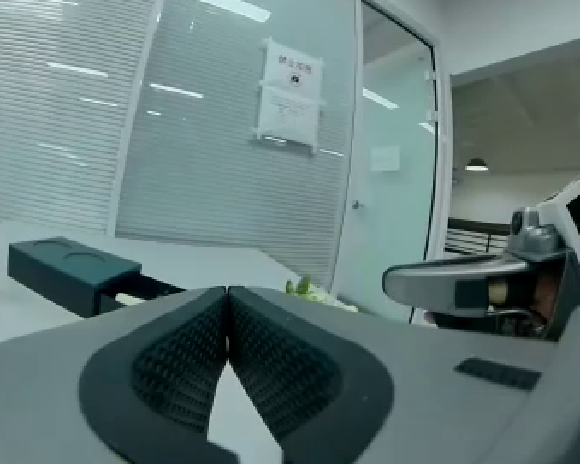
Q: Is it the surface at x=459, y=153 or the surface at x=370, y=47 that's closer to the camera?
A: The surface at x=370, y=47.
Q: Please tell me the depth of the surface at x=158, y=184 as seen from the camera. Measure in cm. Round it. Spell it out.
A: Ninety-one centimetres.
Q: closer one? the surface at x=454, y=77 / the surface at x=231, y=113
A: The surface at x=231, y=113.
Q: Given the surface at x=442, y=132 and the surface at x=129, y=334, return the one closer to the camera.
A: The surface at x=129, y=334.
